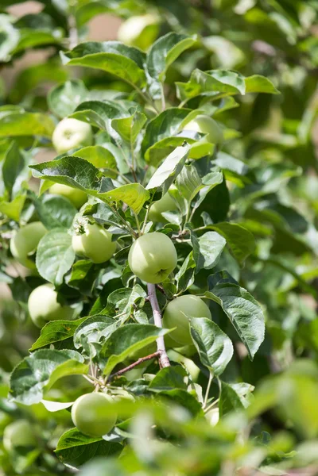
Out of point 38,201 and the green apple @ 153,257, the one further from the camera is point 38,201.
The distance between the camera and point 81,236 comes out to 4 ft.
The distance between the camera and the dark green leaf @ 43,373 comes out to 3 ft.
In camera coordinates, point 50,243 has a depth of 4 ft.
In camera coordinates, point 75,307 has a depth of 4 ft.
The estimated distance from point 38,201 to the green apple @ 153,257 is 1 ft.
